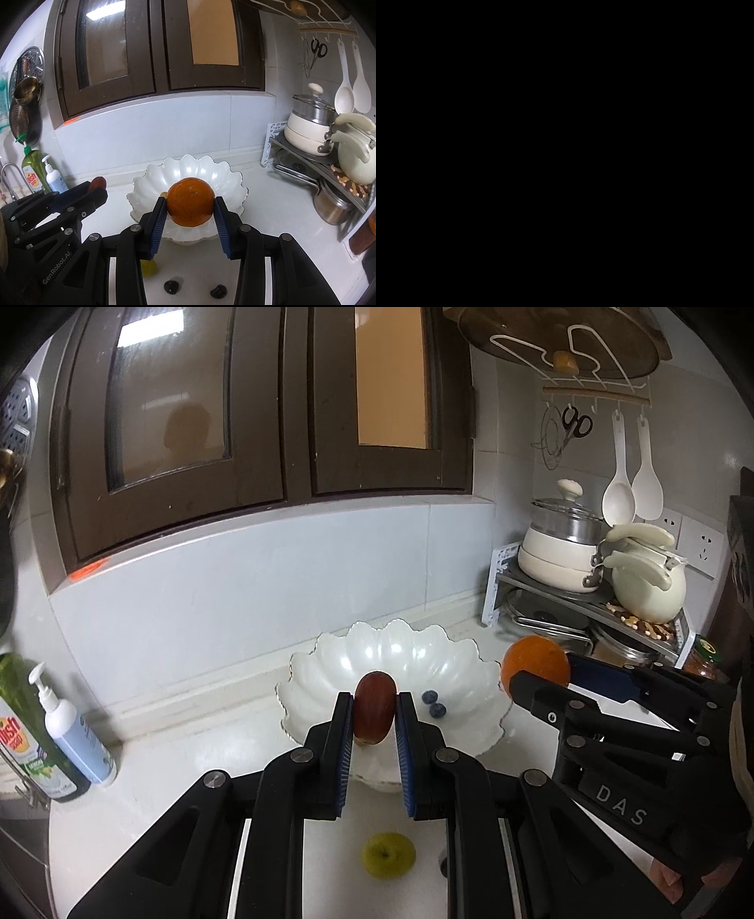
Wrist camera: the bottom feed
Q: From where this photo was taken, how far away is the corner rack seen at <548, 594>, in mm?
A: Somewhere near 424mm.
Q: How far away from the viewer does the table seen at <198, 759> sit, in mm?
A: The depth is 303mm.
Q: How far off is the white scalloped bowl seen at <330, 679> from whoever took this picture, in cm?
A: The white scalloped bowl seen at <330, 679> sits about 41.6cm away.
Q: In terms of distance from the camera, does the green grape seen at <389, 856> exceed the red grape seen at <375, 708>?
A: yes
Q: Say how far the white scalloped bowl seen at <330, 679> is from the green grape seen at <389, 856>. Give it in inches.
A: Around 10.5in, point to point.
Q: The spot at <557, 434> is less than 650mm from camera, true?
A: yes
